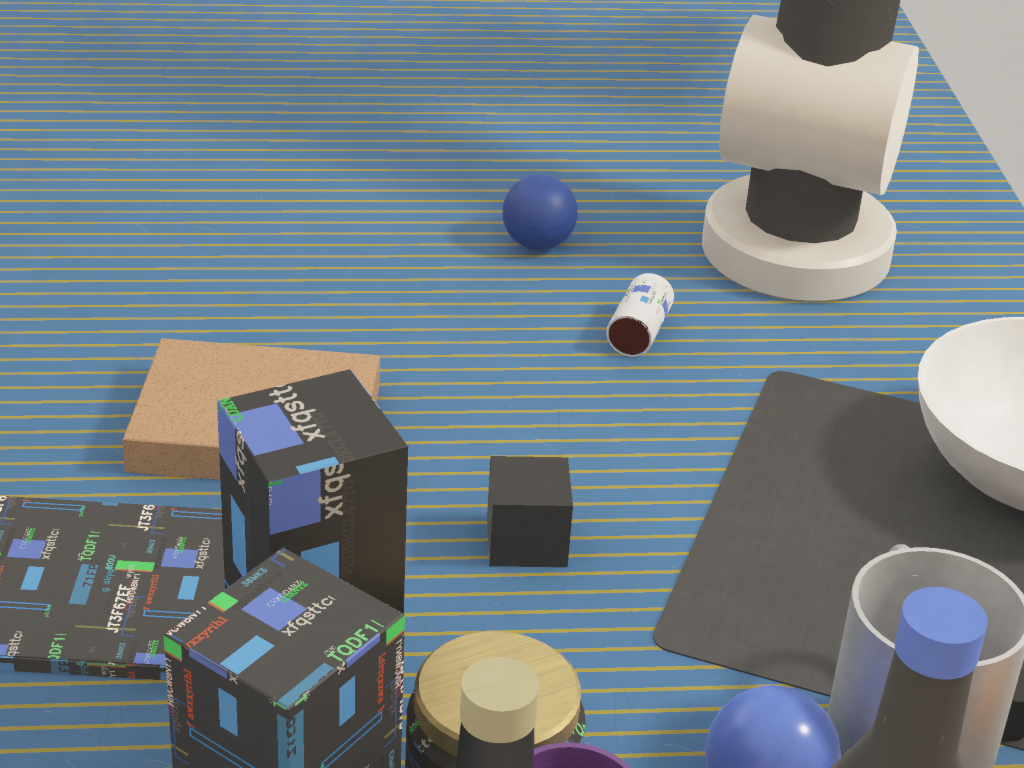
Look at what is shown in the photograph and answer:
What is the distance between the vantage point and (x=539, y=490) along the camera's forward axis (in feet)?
3.748

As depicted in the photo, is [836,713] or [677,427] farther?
[677,427]

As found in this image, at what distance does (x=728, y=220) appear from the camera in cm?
144.1

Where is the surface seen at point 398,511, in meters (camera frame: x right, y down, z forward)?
(-0.054, 0.061, 0.926)

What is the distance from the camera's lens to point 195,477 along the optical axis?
121.0 centimetres

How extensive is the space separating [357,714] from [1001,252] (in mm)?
838

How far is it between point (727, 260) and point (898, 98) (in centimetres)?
17.6

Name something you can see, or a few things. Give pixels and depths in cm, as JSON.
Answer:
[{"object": "ball", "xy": [540, 212], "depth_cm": 142.2}, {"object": "cube", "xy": [529, 511], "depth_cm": 113.3}]

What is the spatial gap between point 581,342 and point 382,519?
460 millimetres

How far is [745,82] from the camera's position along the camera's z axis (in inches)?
53.61

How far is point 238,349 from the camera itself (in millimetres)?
1283

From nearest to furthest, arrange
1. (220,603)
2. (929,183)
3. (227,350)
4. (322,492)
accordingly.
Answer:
(220,603)
(322,492)
(227,350)
(929,183)

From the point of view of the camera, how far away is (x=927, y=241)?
1.501m

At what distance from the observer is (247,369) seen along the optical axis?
126.5 centimetres

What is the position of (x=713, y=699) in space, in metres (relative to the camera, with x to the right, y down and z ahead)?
(0.112, 0.175, 1.073)

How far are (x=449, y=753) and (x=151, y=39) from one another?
99.4 cm

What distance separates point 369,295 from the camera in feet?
4.578

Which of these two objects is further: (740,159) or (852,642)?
(740,159)
